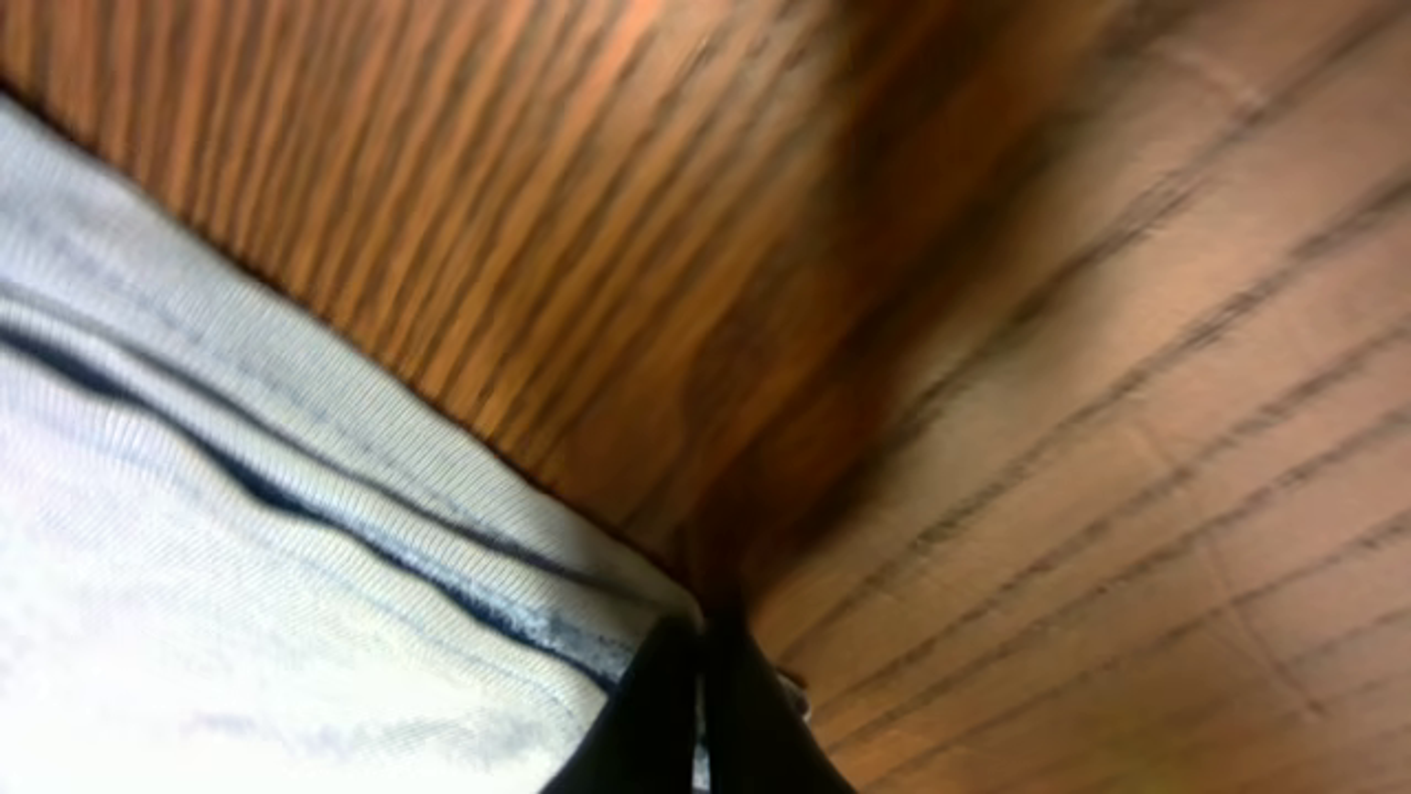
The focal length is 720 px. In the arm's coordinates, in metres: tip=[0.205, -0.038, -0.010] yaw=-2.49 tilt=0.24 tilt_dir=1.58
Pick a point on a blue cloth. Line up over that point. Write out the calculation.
Blue cloth: at (316, 614)
Spot straight below the gripper: (700, 647)
Gap right in the image ~ -0.055 m
Gap up in the image ~ -0.001 m
Image right, in the arm's axes = (cos(yaw), sin(yaw)) = (cos(-2.49), sin(-2.49)) = (-0.795, -0.606)
Image up, in the arm's axes = (-sin(yaw), cos(yaw)) = (0.606, -0.795)
Move = gap right * image right + gap up * image up = -0.055 * (-0.795, -0.606) + (-0.001) * (0.606, -0.795) = (0.043, 0.034) m
New position = tip + move = (0.205, -0.038) + (0.043, 0.034) = (0.248, -0.004) m
Distance to move = sqrt(0.043**2 + 0.034**2) = 0.055 m
Lined up before the move (within 0.02 m)? 0.055 >= 0.02, so no
